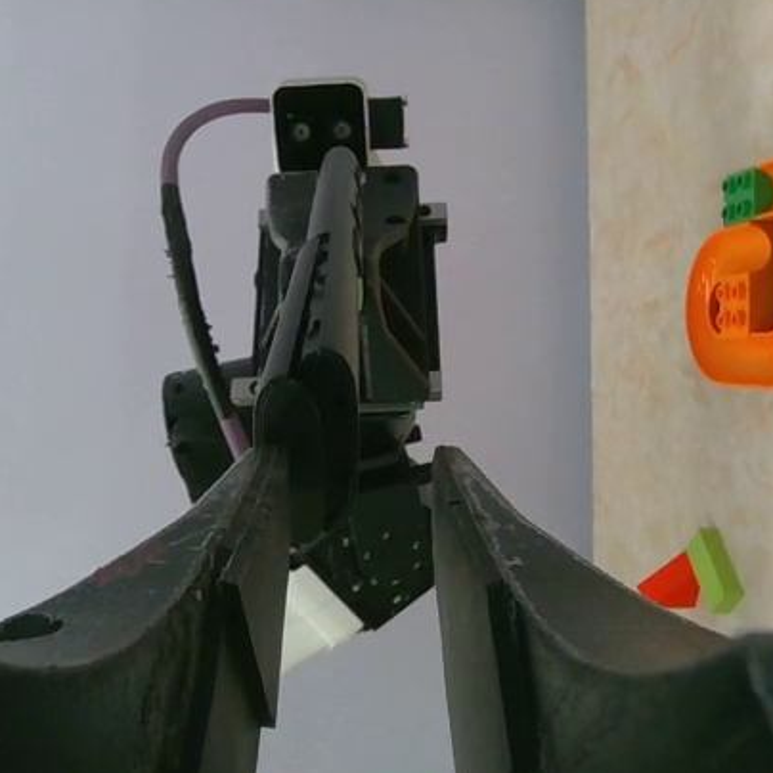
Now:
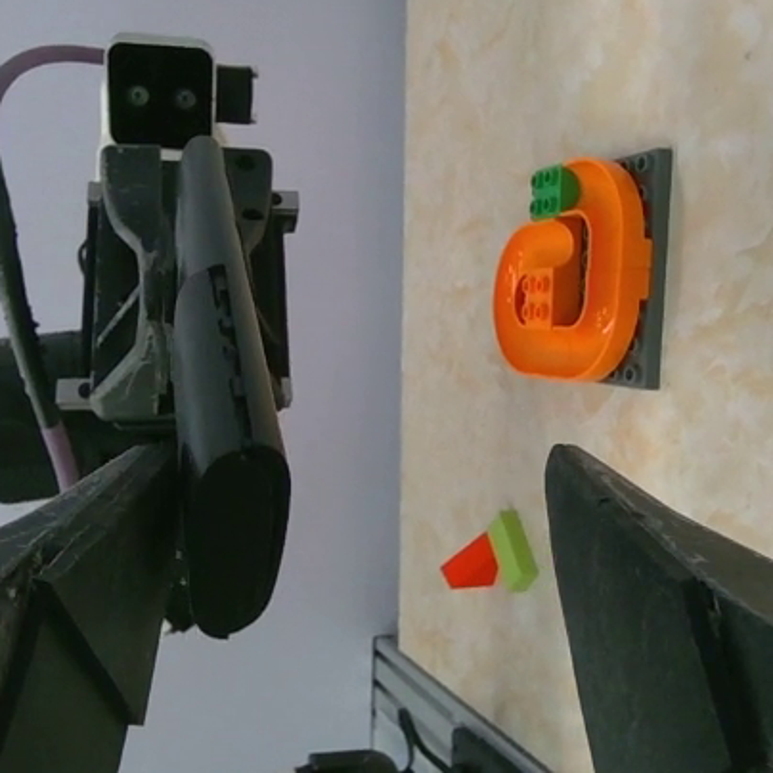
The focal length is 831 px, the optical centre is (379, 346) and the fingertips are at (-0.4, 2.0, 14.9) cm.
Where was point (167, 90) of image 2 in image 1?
[326, 124]
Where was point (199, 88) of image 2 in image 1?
[353, 119]
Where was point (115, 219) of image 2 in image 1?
[274, 233]
